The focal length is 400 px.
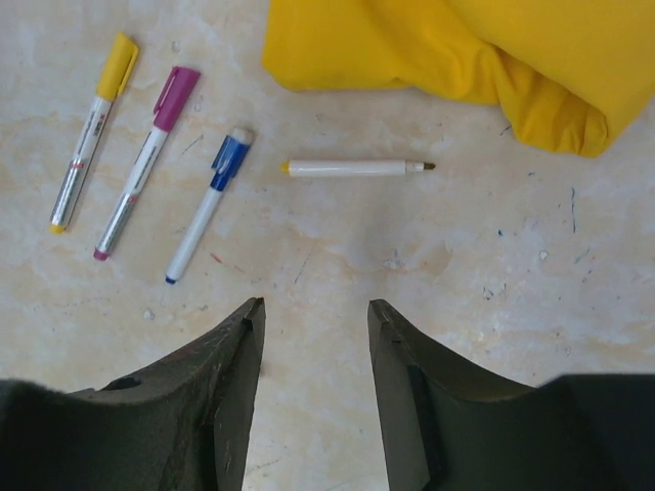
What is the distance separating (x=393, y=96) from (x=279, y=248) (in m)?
0.111

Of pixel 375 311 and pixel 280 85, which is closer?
pixel 375 311

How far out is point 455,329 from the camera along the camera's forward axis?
0.235 metres

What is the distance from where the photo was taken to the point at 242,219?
25.4 centimetres

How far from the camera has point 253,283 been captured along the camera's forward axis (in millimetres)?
258

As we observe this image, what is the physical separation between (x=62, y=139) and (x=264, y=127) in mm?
147

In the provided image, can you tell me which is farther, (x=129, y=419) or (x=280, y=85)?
(x=280, y=85)

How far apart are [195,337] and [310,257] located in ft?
0.325

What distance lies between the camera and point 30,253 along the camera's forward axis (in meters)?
0.292

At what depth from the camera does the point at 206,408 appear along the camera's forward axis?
7.4cm

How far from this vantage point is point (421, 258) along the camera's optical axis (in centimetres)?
23.4

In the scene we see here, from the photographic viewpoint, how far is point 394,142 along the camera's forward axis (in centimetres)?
22.9

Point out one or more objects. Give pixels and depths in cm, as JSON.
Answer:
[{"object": "yellow T-shirt", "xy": [461, 52], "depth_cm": 18.4}]

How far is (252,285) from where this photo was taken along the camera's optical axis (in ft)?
0.848

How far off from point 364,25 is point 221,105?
103 millimetres

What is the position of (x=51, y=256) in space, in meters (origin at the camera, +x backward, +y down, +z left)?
(-0.288, 0.005, 0.200)

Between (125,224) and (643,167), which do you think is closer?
(643,167)

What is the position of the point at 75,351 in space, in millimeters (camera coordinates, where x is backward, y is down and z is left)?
(-295, 76, 188)
